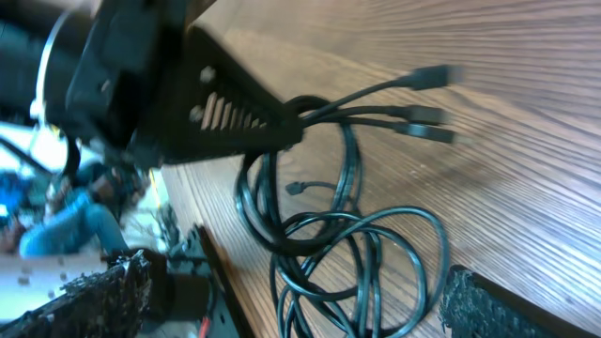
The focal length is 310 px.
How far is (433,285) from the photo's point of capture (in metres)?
0.26

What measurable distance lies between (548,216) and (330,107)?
7.02 inches

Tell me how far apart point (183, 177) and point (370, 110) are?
1.956ft

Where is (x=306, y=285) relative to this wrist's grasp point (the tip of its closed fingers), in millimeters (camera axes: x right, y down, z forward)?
(5, 33, 81)

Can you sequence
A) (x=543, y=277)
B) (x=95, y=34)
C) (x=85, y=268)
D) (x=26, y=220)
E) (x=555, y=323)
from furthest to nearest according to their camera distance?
(x=26, y=220) → (x=85, y=268) → (x=543, y=277) → (x=95, y=34) → (x=555, y=323)

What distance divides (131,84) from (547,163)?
0.28 m

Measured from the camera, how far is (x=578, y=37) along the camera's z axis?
9.44 inches

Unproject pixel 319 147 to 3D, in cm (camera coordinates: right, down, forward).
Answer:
(2.9, -2.6, 40.8)

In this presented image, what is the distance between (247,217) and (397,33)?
12.68 inches

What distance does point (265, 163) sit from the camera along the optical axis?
0.17m

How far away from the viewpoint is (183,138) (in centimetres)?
13.7

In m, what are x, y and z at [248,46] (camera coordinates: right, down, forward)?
(-0.111, -0.271, 0.680)

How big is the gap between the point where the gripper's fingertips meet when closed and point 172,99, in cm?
9.4

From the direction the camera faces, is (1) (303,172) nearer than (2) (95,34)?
No

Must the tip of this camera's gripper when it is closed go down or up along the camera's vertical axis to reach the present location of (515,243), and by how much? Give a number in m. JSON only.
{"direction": "down", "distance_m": 0.022}

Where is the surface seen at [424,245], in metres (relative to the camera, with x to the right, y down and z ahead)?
(0.113, 0.070, 0.272)

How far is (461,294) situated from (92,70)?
13.9cm

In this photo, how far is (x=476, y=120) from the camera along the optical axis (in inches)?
10.82

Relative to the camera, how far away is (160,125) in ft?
0.43

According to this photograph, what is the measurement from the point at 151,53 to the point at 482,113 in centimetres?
27.2

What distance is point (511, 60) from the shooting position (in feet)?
0.89

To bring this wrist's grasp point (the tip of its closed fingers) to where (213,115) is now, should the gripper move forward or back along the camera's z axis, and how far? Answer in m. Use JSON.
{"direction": "forward", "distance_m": 0.056}

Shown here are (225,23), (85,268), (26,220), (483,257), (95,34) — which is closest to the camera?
(95,34)

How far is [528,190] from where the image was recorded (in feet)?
0.76

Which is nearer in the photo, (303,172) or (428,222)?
(428,222)

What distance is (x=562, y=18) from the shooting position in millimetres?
253

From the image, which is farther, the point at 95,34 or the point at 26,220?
the point at 26,220
